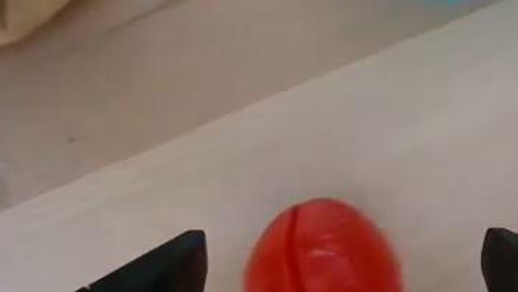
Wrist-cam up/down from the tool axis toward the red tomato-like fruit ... down
